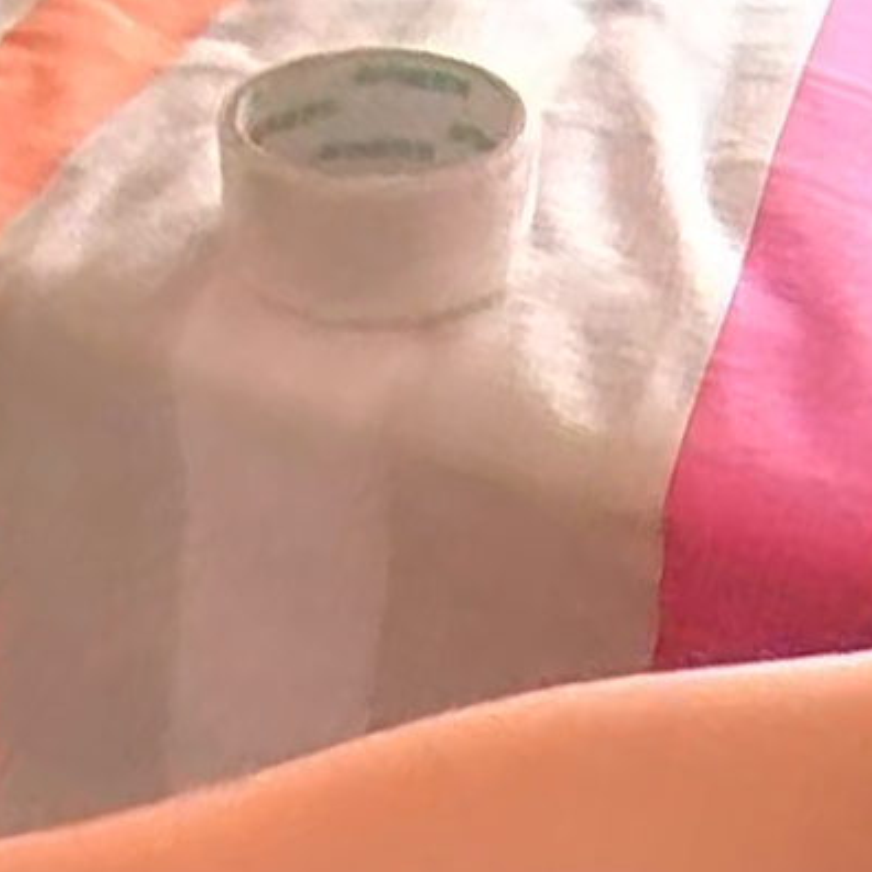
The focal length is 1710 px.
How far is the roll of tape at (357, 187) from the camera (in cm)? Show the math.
Opposite edges: (219, 173), (533, 173)
True size ≈ 8.9 cm
Apparent size = 533 - 219 = 314 px
Distance from the camera = focal length * true size / apparent size = 1710 * 8.9 / 314 = 48.5 cm
